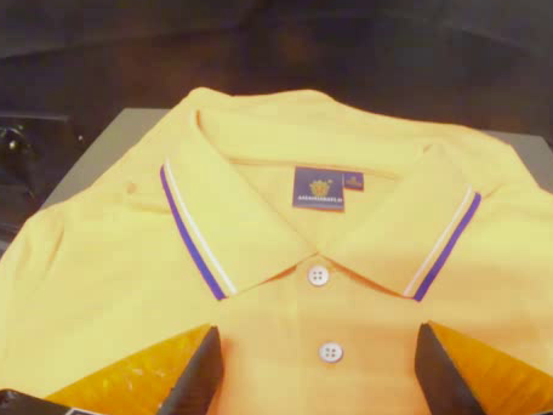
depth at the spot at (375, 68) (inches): 23.4
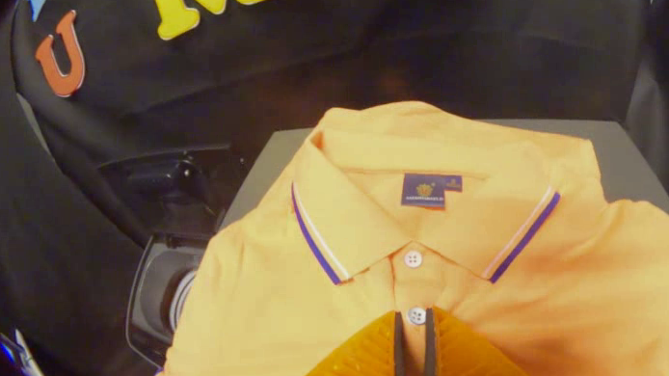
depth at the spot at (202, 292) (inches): 6.9
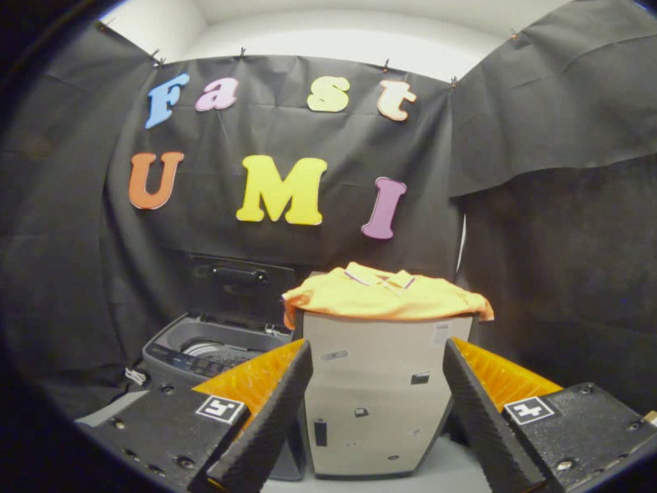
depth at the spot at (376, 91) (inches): 42.8
